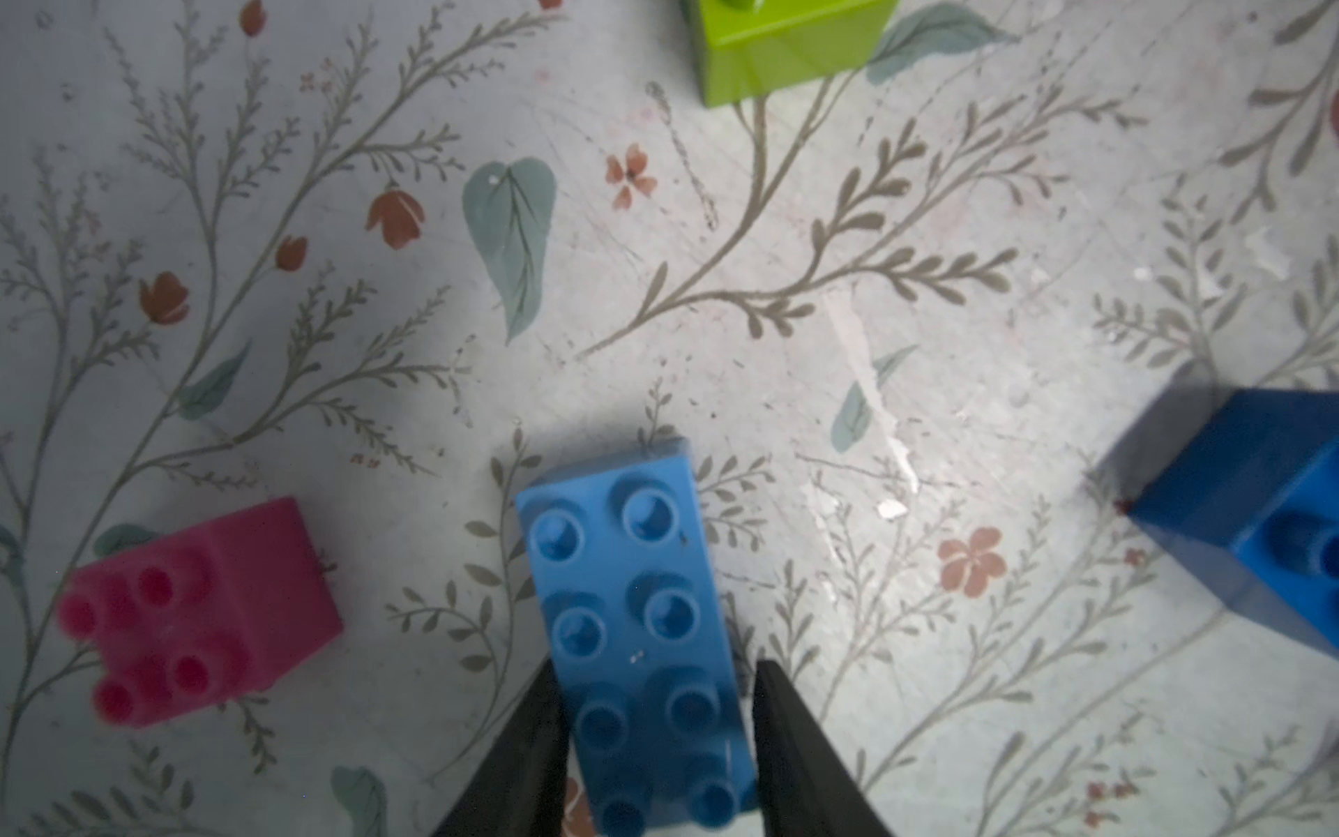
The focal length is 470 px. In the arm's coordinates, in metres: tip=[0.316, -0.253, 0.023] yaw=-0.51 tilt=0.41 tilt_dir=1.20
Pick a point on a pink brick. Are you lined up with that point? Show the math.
Pink brick: at (194, 616)
Spot straight below the gripper: (670, 685)
Error right in the picture: about -0.088 m
Error up in the picture: about 0.017 m
Picture right, in the arm's axes = (cos(yaw), sin(yaw)) = (cos(-0.51), sin(-0.51)) = (0.873, -0.488)
Picture up, in the arm's axes = (-sin(yaw), cos(yaw)) = (0.488, 0.873)
Move = error right * picture right + error up * picture up = -0.088 * (0.873, -0.488) + 0.017 * (0.488, 0.873) = (-0.069, 0.058) m
New position = tip + move = (0.316, -0.253) + (-0.069, 0.058) = (0.247, -0.195) m
Distance to move = sqrt((-0.069)^2 + 0.058^2) = 0.090 m
Lined up (within 0.02 m)? 0.090 >= 0.02, so no
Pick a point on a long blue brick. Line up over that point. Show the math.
Long blue brick: at (623, 580)
Spot straight below the gripper: (670, 685)
Error right in the picture: about -0.007 m
Error up in the picture: about 0.025 m
Picture right, in the arm's axes = (cos(yaw), sin(yaw)) = (cos(-0.51), sin(-0.51)) = (0.873, -0.488)
Picture up, in the arm's axes = (-sin(yaw), cos(yaw)) = (0.488, 0.873)
Move = error right * picture right + error up * picture up = -0.007 * (0.873, -0.488) + 0.025 * (0.488, 0.873) = (0.006, 0.025) m
New position = tip + move = (0.316, -0.253) + (0.006, 0.025) = (0.322, -0.228) m
Distance to move = sqrt(0.006^2 + 0.025^2) = 0.026 m
Lined up already (within 0.02 m)? 0.026 >= 0.02, so no
